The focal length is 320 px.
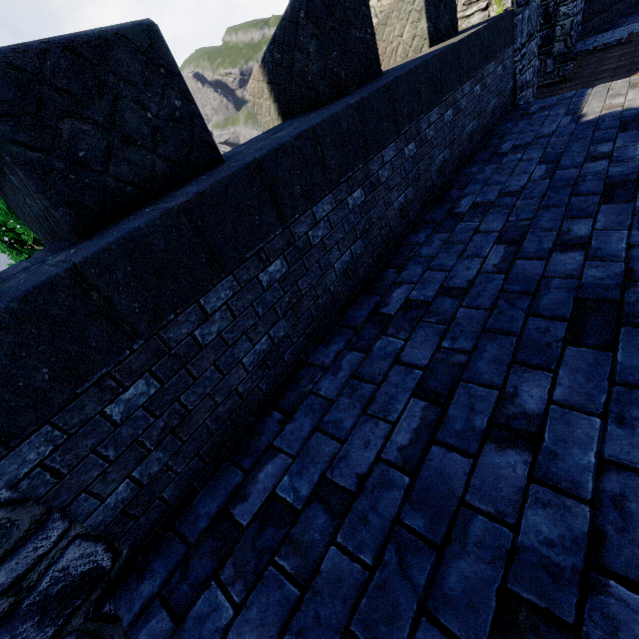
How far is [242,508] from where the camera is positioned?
2.13 m

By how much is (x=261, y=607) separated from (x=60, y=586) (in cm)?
111

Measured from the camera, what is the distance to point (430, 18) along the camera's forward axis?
5.05 m

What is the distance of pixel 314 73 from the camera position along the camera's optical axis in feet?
11.5

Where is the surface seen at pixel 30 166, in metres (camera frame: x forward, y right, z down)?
(1.89, -1.71, -0.90)

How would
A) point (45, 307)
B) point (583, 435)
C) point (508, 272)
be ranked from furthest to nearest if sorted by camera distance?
point (508, 272)
point (583, 435)
point (45, 307)

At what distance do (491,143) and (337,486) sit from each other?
646 cm

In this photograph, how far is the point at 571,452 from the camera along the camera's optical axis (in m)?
1.72

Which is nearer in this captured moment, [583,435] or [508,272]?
[583,435]

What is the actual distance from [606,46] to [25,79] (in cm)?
1669

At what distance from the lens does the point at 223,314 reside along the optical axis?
2301mm

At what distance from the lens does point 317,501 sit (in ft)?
6.60

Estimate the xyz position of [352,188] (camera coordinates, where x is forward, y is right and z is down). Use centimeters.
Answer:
(321, 34, -132)

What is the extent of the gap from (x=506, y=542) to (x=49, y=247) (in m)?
3.46

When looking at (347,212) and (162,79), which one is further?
(347,212)

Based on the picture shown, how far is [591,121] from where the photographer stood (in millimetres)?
5023

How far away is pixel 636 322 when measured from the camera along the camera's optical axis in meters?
2.18

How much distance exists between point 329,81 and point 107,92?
2.45 meters

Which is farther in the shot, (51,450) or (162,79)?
(162,79)

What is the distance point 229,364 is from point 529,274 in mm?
2733

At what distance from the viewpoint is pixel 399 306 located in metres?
3.20

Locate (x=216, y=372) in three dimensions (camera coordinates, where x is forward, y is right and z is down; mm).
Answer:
(2332, -754, 390)

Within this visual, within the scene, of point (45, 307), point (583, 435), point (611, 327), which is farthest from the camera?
point (611, 327)
